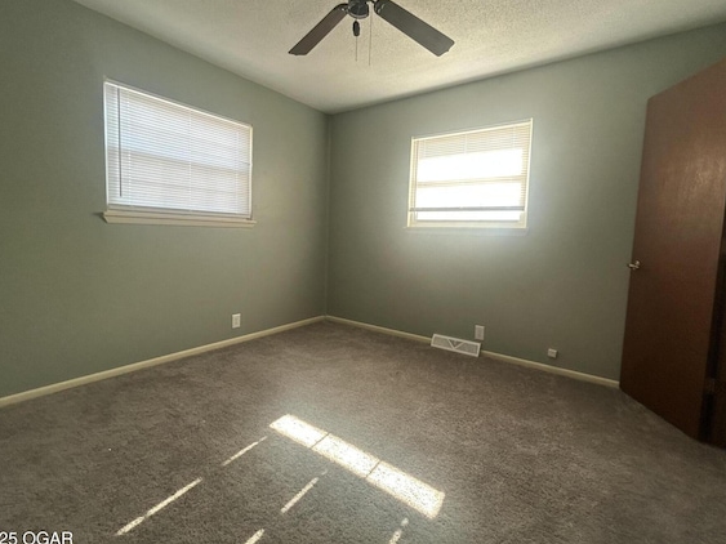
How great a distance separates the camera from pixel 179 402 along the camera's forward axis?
217 cm

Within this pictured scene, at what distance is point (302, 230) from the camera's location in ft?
12.7

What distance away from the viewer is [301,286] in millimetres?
3974

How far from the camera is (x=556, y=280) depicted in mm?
2653

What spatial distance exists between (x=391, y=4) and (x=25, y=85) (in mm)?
2300

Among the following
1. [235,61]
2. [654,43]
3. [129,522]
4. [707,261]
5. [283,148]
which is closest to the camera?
[129,522]

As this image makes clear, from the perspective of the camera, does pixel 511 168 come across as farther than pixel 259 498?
Yes

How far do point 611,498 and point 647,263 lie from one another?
1559mm

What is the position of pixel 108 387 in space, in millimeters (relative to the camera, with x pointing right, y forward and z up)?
(-1796, 2361, -810)

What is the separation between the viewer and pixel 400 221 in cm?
354

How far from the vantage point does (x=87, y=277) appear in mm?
2365

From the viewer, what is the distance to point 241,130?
3168mm

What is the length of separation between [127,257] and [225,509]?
206cm

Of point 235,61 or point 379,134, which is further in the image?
point 379,134

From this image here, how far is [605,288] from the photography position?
2445 millimetres

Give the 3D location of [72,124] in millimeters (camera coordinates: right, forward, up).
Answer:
(-1968, 2187, 1013)

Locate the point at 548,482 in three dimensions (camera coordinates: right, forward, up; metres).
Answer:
(0.88, 1.49, -0.99)

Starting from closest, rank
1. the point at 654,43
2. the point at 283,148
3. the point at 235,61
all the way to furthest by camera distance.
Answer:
the point at 654,43, the point at 235,61, the point at 283,148

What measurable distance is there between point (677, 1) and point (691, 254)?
1.54 metres

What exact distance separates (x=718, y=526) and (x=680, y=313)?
1.12 metres

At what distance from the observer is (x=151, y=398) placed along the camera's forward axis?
7.26 ft

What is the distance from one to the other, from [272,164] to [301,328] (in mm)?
1946

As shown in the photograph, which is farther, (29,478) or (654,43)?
(654,43)
